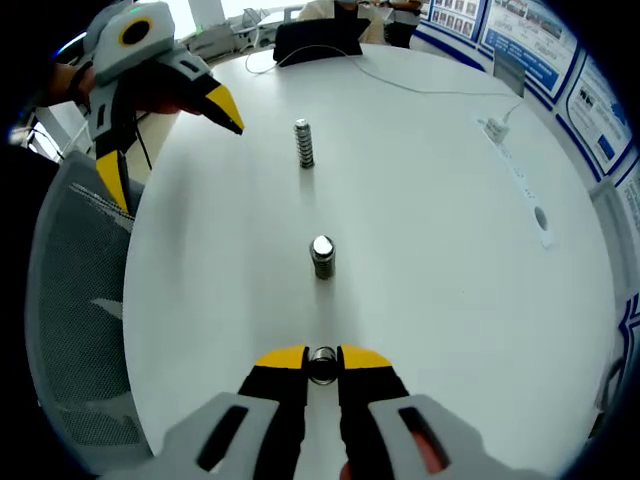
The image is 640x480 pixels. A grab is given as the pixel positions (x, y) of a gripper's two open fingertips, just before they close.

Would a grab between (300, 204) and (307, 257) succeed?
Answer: No

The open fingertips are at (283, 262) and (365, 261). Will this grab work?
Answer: Yes

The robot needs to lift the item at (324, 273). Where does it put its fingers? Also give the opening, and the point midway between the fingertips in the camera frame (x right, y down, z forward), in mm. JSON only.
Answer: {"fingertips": [[298, 264], [350, 259]], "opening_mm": 37, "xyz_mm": [0, 10, 148]}

